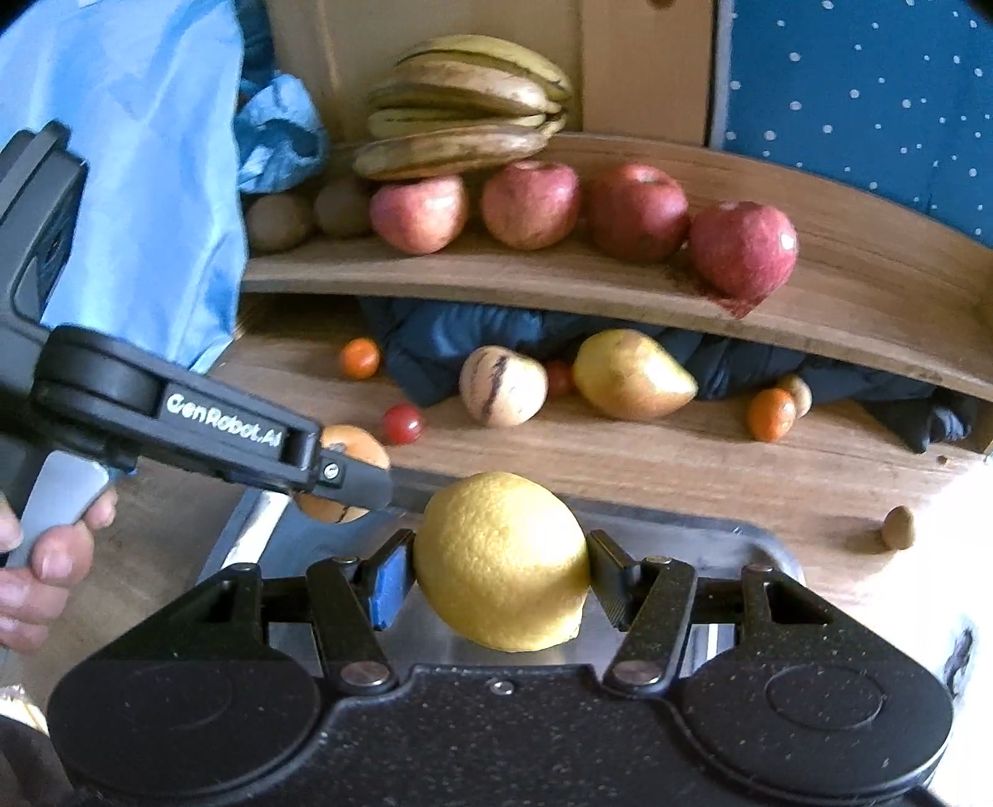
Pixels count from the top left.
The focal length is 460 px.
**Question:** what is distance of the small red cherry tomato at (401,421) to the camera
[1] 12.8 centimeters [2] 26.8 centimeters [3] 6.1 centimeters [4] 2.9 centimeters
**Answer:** 2

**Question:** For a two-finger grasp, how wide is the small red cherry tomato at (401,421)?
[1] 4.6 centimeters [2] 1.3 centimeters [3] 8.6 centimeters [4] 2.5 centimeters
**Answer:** 4

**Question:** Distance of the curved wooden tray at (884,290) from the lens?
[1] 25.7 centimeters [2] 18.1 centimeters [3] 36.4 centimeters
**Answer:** 1

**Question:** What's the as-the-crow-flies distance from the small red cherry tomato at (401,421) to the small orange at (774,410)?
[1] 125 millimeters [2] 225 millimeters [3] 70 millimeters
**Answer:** 2

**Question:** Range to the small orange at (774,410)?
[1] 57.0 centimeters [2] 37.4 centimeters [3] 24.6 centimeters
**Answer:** 3

